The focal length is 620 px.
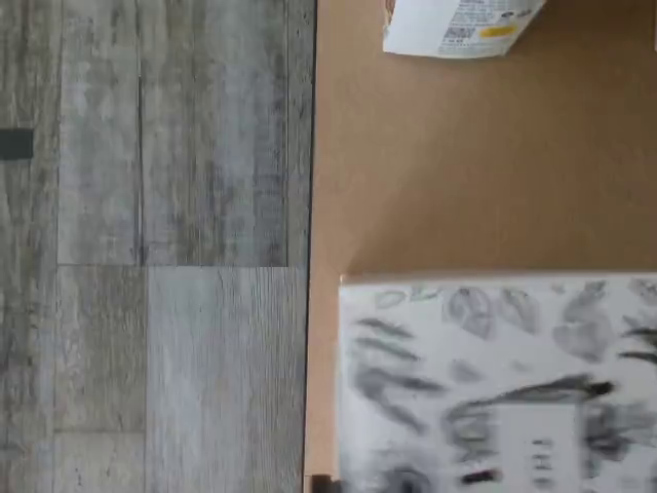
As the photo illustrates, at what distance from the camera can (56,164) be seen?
1.199ft

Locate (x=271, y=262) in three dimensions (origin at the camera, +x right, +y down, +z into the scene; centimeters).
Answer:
(-3.9, 0.3, 36.6)

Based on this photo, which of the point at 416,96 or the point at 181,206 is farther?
the point at 181,206

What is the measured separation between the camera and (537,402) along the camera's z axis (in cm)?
10.8

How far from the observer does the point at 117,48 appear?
368mm

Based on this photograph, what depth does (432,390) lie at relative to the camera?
0.359ft

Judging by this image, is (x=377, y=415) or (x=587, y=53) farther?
(x=587, y=53)

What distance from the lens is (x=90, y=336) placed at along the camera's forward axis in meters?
0.363

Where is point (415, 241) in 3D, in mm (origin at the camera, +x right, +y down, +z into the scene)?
(37, -8, 293)

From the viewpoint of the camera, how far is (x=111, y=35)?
0.368 m

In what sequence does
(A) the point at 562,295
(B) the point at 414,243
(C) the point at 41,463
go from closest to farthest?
(A) the point at 562,295, (B) the point at 414,243, (C) the point at 41,463

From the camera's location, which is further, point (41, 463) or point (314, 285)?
point (41, 463)

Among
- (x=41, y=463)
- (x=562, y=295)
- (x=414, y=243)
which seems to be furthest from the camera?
(x=41, y=463)

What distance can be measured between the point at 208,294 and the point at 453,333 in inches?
10.75

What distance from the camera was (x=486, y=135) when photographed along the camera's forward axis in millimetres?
294

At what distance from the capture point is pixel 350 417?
0.367 ft

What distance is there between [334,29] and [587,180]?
5.49 inches

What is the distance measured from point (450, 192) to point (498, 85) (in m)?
0.055

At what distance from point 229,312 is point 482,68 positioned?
0.635 feet

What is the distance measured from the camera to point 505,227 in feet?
0.962

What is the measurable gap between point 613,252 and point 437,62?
0.122 meters

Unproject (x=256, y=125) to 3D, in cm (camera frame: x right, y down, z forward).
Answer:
(-4.8, -7.8, 36.7)

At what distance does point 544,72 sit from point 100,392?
29.7 centimetres
